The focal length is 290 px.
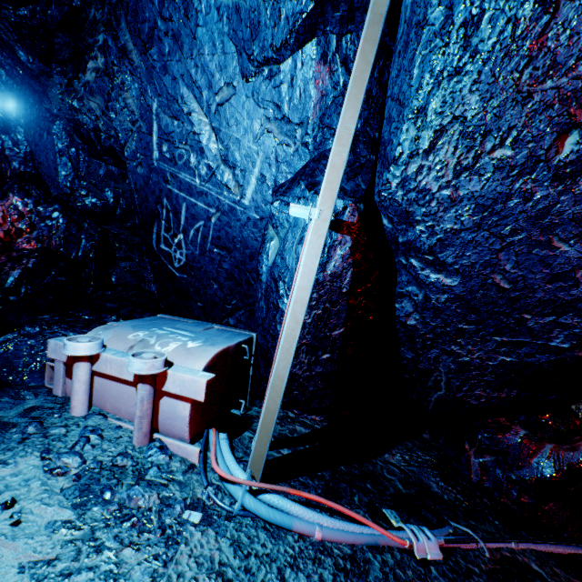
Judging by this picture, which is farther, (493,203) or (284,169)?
(284,169)

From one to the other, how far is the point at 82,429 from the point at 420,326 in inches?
108

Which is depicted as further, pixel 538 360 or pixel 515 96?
pixel 538 360

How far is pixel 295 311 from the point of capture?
1934mm

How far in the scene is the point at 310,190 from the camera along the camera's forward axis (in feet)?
8.36

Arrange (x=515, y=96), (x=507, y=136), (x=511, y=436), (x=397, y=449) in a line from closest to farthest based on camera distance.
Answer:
(x=515, y=96), (x=507, y=136), (x=511, y=436), (x=397, y=449)

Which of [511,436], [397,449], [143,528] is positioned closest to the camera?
[143,528]

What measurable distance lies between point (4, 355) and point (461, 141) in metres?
4.31

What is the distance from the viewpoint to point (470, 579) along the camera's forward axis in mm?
1755

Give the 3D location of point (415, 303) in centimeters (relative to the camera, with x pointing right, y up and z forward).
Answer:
(101, -10, 237)

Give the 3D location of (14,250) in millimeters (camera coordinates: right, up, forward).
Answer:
(-4810, 703, 5055)

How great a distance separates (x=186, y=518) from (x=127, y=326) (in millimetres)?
1921

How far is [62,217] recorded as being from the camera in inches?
201

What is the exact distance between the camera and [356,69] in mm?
1789

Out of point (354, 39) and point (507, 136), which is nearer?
point (507, 136)

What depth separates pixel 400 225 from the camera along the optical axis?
6.64 feet

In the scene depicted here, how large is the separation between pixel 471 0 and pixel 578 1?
35 cm

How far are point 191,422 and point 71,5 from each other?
537cm

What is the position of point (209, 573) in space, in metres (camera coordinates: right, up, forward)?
(-0.39, -1.35, 1.39)

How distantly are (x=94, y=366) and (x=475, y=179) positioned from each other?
303cm

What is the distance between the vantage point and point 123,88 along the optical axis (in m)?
3.08

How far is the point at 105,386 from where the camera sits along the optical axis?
2465mm

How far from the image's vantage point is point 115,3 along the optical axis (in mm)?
2729
